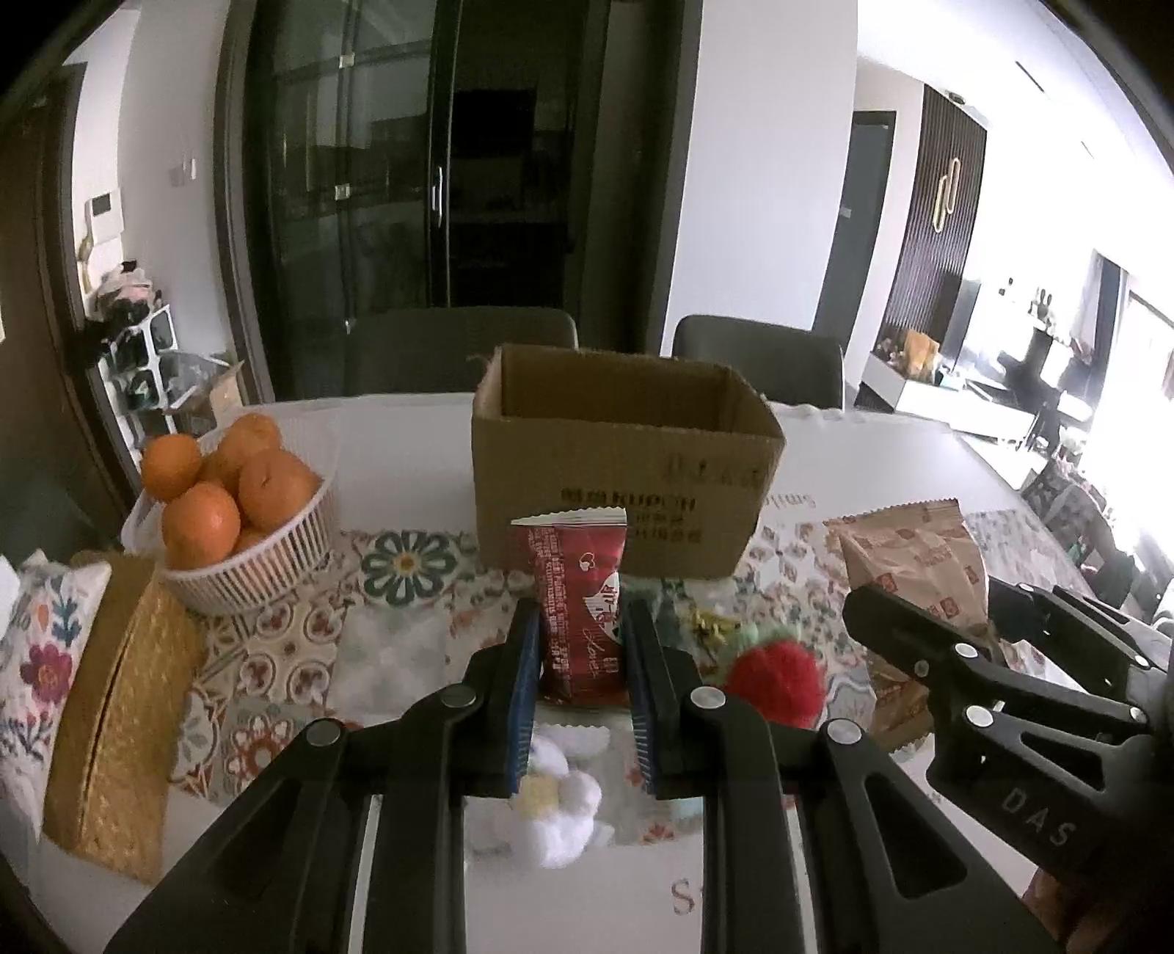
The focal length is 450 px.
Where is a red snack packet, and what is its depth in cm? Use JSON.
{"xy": [577, 548], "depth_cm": 12.2}
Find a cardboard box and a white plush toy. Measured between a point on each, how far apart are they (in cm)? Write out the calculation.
Cardboard box: at (679, 442), depth ≈ 31.1 cm
White plush toy: at (548, 826), depth ≈ 18.6 cm
Offset in the image plane ≈ 22.4 cm
Depth offset = 31.1 − 18.6 = 12.5 cm
Distance = √(offset in the image plane² + depth offset²) = √(22.4² + 12.5²) = 25.7 cm
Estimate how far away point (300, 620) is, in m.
0.330
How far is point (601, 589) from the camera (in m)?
0.117
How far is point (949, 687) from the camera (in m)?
0.076
